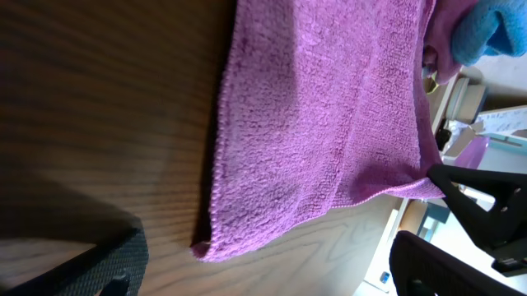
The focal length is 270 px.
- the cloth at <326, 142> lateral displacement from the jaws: 4cm to the right
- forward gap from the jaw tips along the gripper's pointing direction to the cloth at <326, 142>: 10cm
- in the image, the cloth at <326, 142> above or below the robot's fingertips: above
